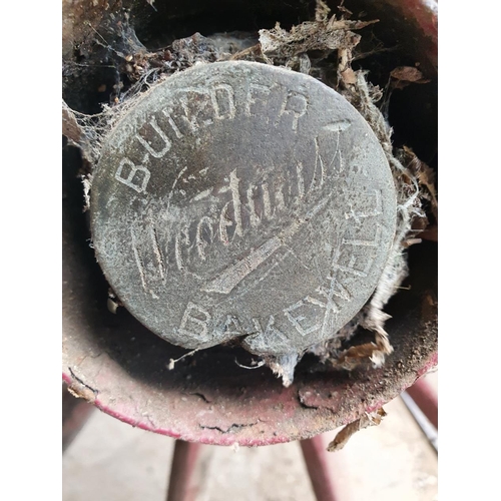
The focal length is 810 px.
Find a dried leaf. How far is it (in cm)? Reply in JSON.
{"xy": [355, 429], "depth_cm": 24.4}
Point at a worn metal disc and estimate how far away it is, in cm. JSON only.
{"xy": [241, 209], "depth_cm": 22.2}
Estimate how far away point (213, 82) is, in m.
0.218
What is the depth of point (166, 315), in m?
0.229
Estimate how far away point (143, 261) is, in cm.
22.5
